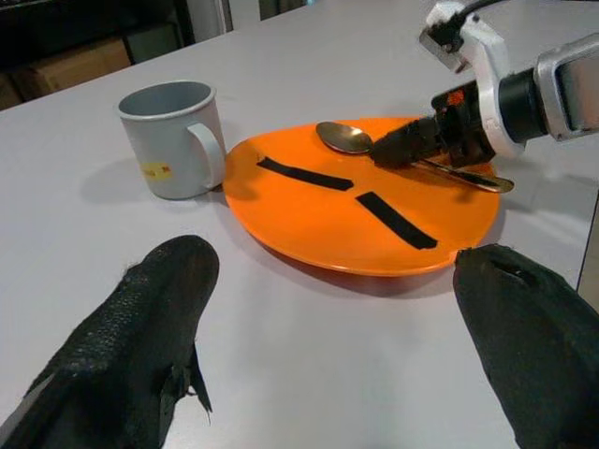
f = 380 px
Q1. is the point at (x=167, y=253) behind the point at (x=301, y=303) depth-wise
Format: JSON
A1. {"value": false}

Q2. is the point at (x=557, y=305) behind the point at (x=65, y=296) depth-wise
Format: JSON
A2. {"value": false}

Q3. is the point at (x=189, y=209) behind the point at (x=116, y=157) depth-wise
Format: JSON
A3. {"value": false}

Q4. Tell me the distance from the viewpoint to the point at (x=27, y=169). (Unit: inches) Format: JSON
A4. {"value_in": 15.7}

